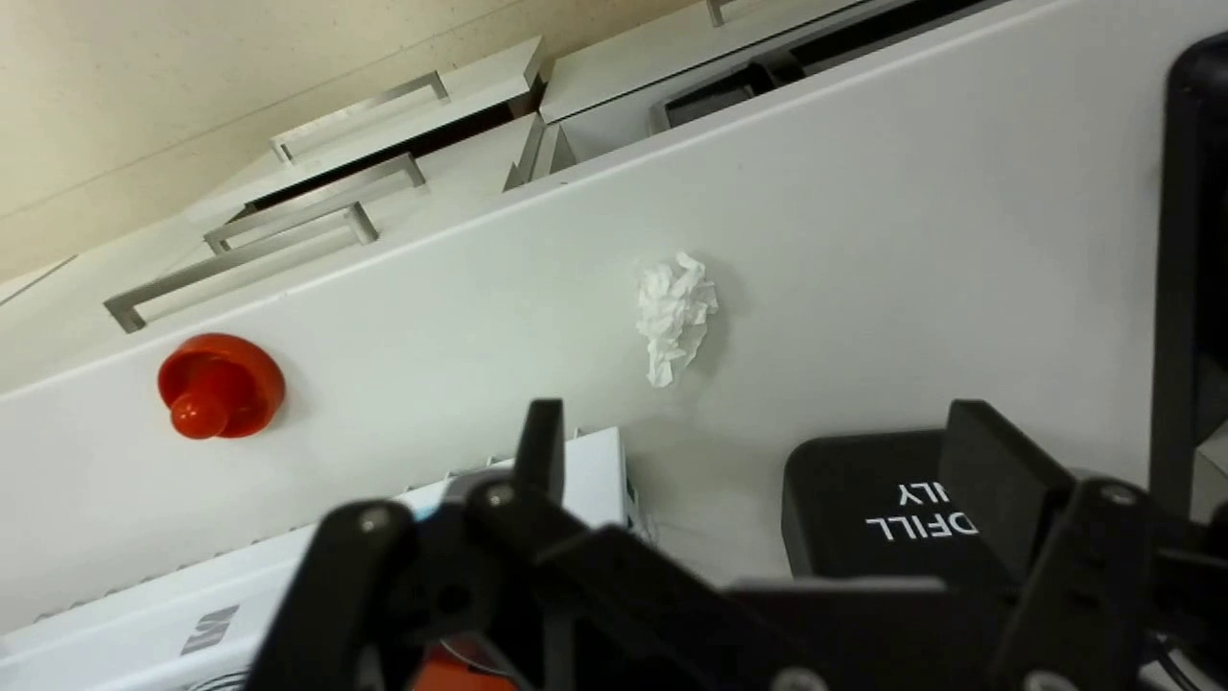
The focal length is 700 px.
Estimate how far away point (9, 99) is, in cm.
121.1
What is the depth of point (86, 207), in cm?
131.8
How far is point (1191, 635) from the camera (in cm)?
11.4
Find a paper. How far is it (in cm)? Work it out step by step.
Position in the image: (675, 291)
Endpoints: (640, 317), (706, 322)
Size in the image = √((706 − 640)² + (322 − 317)²) = 66 px
Actual size ≈ 4.3 cm
Distance = focal length × actual size ÷ size in the image = 700 × 4.3 ÷ 66 = 45.6 cm
